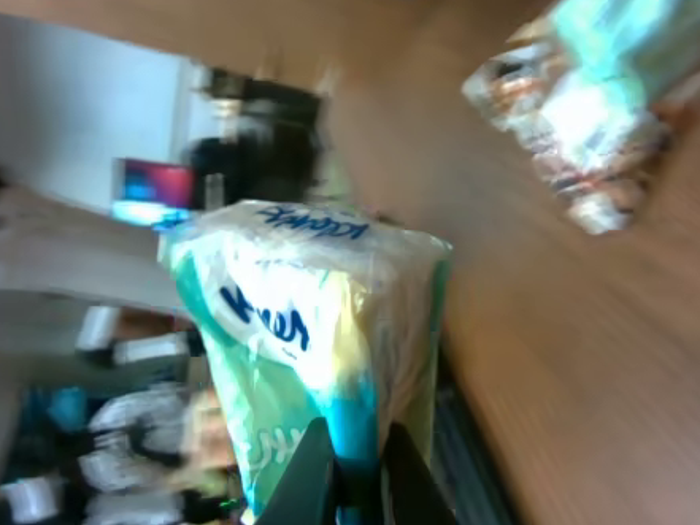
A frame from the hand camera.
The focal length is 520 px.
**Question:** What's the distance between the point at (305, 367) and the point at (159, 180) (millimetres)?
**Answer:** 3344

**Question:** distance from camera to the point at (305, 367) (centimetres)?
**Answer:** 8.6

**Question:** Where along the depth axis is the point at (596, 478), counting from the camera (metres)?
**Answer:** 0.284

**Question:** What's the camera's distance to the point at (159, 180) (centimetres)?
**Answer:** 318.3

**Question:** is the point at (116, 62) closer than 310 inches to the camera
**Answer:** Yes.

